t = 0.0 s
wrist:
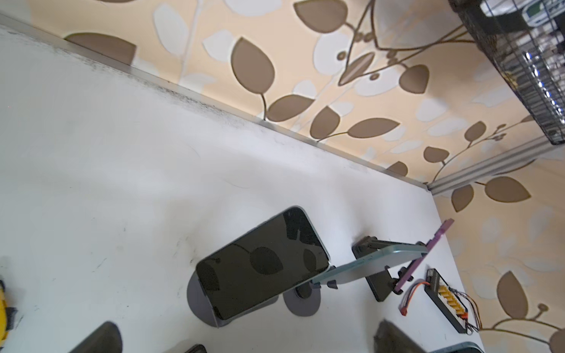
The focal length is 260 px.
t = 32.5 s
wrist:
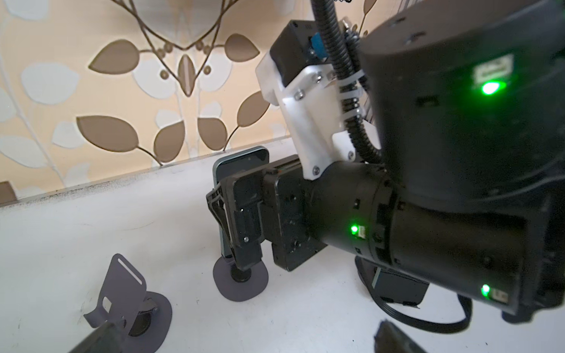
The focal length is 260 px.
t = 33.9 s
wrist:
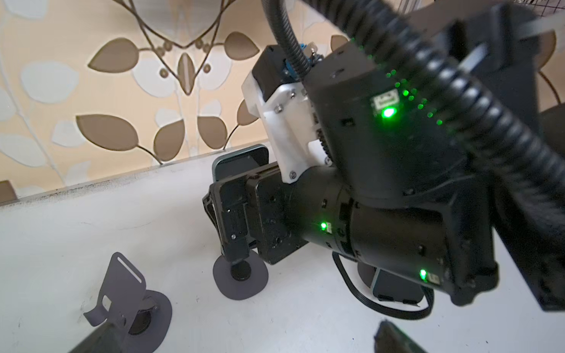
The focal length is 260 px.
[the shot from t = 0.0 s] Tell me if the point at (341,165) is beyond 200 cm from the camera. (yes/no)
no
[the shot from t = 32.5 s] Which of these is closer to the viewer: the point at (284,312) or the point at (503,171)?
the point at (503,171)
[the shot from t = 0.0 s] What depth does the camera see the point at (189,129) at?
approximately 42.8 cm
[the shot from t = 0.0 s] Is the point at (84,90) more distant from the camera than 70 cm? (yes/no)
no
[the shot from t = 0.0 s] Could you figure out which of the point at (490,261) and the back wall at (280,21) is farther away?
the point at (490,261)
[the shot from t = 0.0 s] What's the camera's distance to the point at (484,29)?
approximately 29.0 cm
